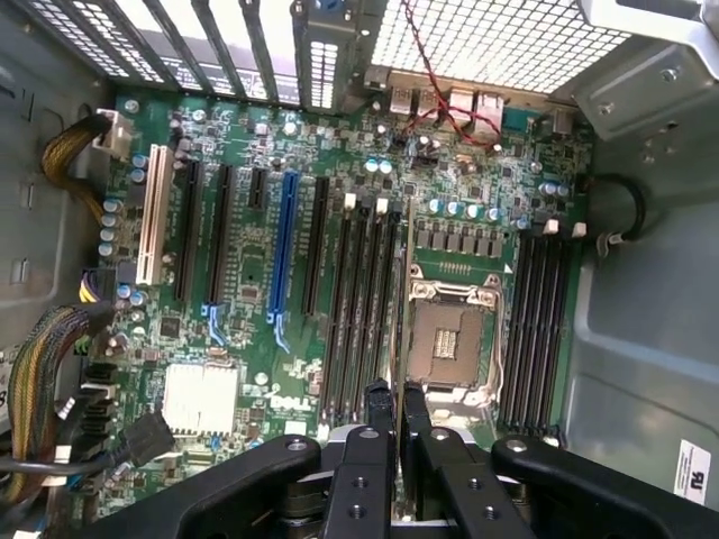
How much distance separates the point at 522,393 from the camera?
308 millimetres

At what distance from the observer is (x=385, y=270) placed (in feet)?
0.967

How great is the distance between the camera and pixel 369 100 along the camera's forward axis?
0.294 metres

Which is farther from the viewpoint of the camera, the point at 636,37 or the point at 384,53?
the point at 384,53

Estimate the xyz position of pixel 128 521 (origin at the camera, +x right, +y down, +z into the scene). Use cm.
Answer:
(-3.9, 4.2, 7.4)

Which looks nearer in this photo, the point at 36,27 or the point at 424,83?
the point at 36,27

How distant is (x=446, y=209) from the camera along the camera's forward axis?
296 mm

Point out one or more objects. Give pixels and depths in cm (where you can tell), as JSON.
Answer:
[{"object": "ram", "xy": [403, 282]}, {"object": "CPU socket", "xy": [449, 338], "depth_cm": 30.2}]

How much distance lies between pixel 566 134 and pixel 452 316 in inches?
5.53

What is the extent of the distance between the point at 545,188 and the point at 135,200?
269 mm

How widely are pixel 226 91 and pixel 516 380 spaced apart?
27.1 centimetres

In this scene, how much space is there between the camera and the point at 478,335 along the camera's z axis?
30.4 centimetres

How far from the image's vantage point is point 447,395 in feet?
0.988

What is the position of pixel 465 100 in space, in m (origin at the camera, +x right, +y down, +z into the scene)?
(0.066, -0.107, 0.272)

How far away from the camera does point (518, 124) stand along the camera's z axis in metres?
0.299

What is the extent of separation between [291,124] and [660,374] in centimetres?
26.0

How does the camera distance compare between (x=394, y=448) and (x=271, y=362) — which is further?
(x=271, y=362)

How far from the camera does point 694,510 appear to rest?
77mm
